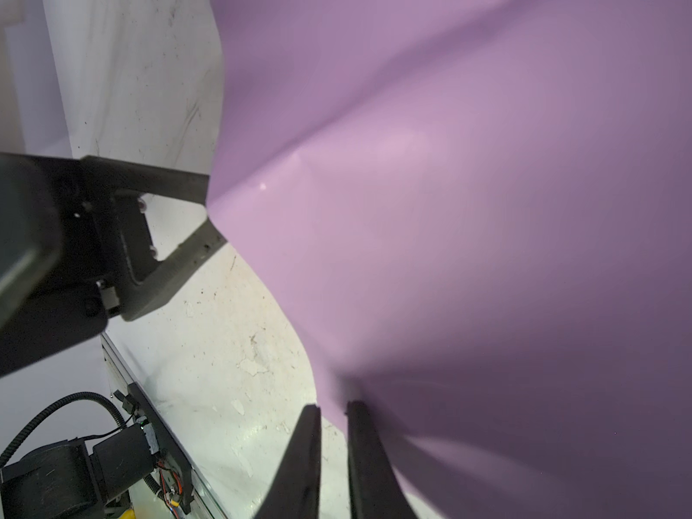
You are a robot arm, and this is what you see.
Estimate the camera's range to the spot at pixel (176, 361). 0.287 metres.
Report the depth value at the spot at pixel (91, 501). 0.298 metres.
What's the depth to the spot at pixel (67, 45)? 0.347 metres.
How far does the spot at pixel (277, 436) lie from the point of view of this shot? 0.185 metres.
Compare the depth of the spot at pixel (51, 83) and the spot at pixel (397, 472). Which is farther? The spot at pixel (51, 83).
